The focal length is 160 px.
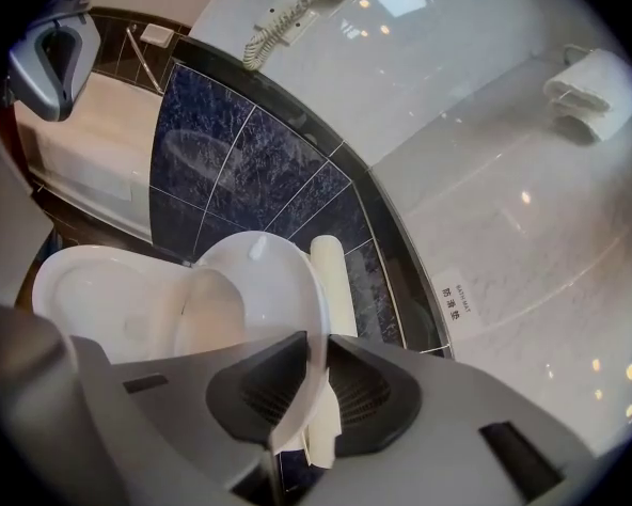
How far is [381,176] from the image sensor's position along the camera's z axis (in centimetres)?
38.6

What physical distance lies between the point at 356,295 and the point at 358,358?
26.8 centimetres

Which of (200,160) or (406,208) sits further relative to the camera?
(200,160)

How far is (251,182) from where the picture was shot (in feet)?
1.48

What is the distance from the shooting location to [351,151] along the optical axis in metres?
0.39

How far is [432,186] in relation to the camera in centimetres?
26.6

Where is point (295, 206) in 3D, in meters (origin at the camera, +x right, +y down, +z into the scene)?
(-0.073, -0.161, 0.546)

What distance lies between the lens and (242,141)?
0.35m

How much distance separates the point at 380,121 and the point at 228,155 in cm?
40.8

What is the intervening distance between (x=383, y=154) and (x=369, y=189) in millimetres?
121

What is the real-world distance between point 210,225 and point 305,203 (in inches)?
15.69

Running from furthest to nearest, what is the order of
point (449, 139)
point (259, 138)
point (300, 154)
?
1. point (300, 154)
2. point (259, 138)
3. point (449, 139)

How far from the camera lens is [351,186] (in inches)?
18.55

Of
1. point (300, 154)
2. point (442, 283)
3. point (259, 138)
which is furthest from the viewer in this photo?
point (300, 154)

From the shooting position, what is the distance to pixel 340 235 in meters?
0.44

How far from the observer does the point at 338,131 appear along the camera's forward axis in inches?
13.72

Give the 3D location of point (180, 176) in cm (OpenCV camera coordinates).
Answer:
(-42.6, -24.1, 39.4)

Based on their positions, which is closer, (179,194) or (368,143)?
(368,143)

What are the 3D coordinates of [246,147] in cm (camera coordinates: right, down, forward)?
(-18.5, -27.8, 36.3)

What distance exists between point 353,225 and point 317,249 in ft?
0.41

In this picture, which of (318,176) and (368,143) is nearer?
(368,143)

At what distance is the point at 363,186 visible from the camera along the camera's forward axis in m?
0.43

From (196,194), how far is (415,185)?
0.64 meters
